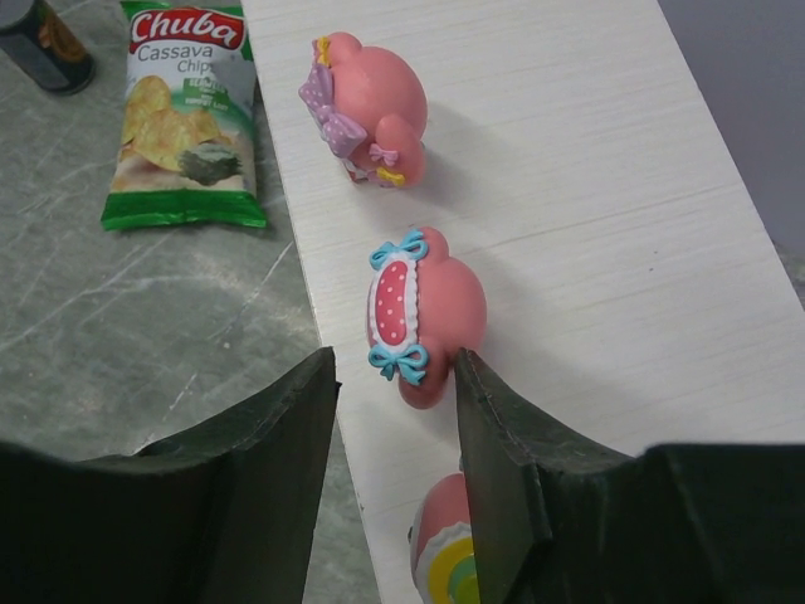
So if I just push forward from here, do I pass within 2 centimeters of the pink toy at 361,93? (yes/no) no
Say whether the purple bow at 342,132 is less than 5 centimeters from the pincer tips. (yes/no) no
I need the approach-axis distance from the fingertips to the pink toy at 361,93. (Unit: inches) Looks like 2.9 inches.
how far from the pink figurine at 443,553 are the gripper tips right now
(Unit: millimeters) My estimate: 54 millimeters.
